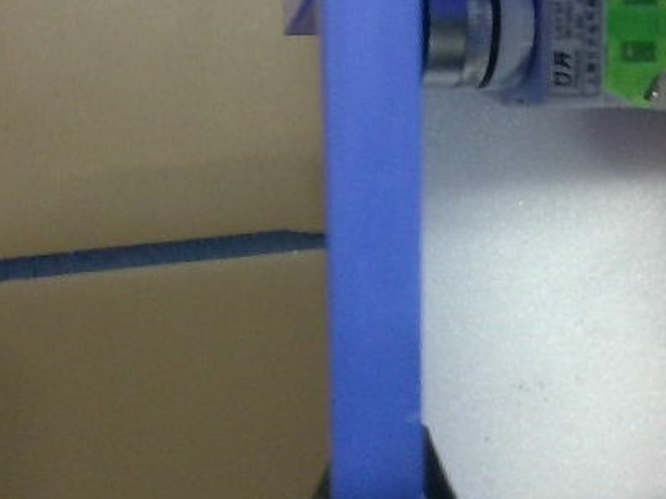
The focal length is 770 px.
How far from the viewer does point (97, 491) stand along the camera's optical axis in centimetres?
33.9

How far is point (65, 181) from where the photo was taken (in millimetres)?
318

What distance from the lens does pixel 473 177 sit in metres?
0.312

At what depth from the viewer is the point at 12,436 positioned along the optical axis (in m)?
0.337

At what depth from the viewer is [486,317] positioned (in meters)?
0.321

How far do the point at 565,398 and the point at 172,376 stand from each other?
164 millimetres

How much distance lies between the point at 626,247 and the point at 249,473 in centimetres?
18.4

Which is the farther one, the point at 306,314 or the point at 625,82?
the point at 306,314

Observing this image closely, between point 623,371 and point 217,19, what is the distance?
0.220 metres

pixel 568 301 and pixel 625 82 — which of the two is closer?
pixel 625 82

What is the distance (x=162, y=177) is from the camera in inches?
12.49

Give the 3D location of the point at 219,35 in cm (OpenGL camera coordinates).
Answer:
(-4.6, 8.7, -30.8)

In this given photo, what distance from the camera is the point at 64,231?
322 millimetres

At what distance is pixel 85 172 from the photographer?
0.318 metres

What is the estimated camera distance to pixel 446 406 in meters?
0.326

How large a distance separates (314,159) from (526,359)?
120 millimetres

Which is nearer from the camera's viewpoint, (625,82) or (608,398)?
(625,82)

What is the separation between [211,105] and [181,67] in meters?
0.020

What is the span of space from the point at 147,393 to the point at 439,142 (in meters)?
0.162

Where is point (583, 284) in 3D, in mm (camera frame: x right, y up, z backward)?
(102, -14, -319)

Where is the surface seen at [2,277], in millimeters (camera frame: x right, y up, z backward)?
(-136, -12, -317)
